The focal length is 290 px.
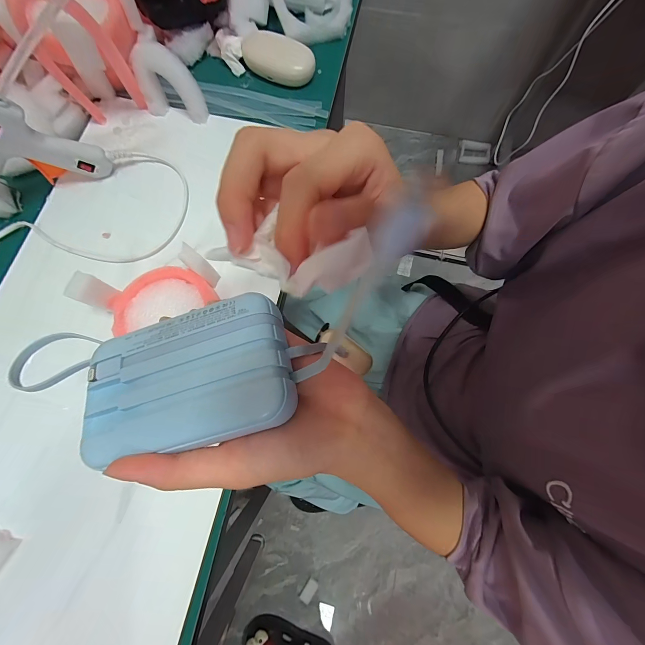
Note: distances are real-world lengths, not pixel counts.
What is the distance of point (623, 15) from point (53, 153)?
933mm

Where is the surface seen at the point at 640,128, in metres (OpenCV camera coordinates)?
(0.208, -0.127, 0.190)

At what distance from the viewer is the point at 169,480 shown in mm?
120

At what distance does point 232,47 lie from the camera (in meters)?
0.38

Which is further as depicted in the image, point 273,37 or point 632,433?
point 273,37

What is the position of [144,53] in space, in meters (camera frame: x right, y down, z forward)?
(-0.194, -0.293, 0.317)

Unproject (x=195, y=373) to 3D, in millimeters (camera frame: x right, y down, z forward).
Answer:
(-56, 22, 128)

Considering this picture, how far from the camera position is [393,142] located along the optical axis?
4.166 feet

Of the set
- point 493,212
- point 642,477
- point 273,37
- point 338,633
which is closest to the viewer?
point 642,477

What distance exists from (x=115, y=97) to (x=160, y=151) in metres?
0.11

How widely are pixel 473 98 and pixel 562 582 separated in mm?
1308

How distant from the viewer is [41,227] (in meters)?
0.33

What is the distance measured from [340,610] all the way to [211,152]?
121.2 centimetres

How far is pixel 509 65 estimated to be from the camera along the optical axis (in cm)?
90.3

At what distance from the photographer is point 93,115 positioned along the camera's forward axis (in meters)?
0.36

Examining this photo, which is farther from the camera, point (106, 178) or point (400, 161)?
point (400, 161)

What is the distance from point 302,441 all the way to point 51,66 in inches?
17.96

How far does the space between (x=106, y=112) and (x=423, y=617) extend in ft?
4.59

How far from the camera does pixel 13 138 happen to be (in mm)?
279

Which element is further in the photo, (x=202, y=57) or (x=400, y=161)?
(x=400, y=161)

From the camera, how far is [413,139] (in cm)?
126.9

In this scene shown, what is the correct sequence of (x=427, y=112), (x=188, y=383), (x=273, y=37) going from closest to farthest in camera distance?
1. (x=188, y=383)
2. (x=273, y=37)
3. (x=427, y=112)

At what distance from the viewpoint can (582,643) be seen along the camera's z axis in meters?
0.15
